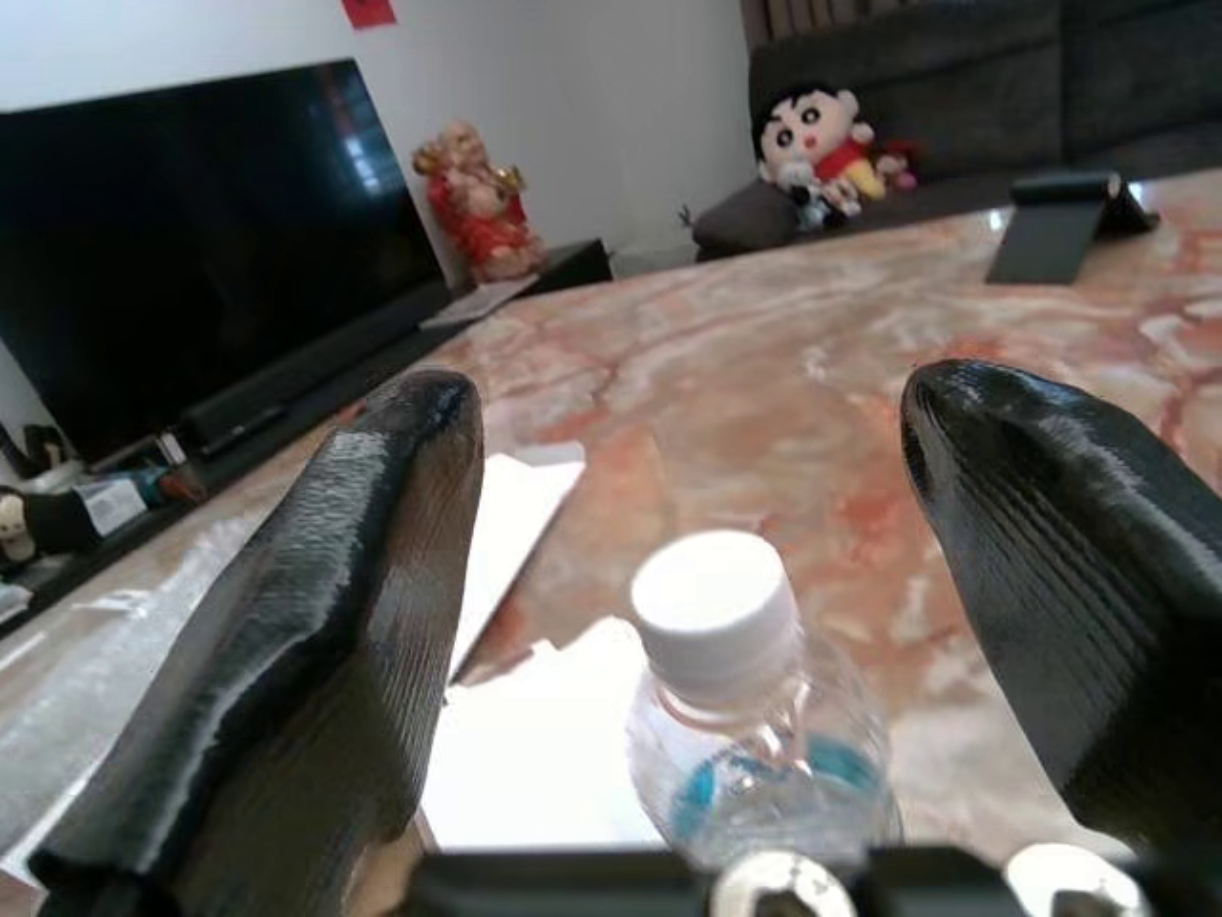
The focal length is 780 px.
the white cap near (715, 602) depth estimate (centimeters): 13.5
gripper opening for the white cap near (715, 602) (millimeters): 28
